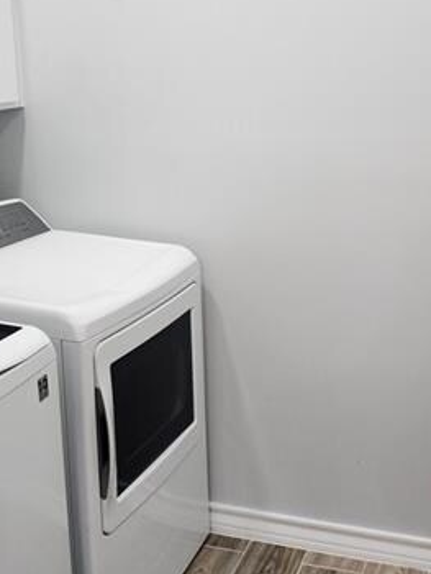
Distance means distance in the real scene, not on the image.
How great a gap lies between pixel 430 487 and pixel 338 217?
0.82m

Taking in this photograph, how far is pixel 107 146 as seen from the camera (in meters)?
2.43

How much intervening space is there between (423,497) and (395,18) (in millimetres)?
1355

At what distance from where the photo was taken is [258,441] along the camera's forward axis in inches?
99.6

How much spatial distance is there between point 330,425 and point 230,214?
2.27 feet

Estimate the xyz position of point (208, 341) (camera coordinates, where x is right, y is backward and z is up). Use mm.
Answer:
(-19, -2486, -162)

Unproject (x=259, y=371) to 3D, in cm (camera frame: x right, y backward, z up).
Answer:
(13, -246, -25)

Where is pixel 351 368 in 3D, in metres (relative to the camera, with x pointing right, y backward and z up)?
(0.39, -2.35, -0.23)

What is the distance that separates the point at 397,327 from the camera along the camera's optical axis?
2.26 m

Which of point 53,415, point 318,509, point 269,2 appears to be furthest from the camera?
point 318,509

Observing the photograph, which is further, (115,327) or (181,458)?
(181,458)

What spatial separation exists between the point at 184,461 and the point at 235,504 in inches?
12.8

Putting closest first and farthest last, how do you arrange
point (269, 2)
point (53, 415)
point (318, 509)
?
point (53, 415), point (269, 2), point (318, 509)

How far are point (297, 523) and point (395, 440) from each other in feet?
1.40

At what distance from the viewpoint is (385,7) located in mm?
2016

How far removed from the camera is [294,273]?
7.65 ft

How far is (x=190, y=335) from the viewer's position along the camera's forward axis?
2360 millimetres

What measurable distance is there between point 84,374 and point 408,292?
93cm

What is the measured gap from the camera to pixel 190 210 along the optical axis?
7.83 feet

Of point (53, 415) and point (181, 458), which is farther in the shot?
point (181, 458)

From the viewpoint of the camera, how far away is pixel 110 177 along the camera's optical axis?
8.06 feet

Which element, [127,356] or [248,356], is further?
[248,356]

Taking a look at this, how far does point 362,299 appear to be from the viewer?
2.28m
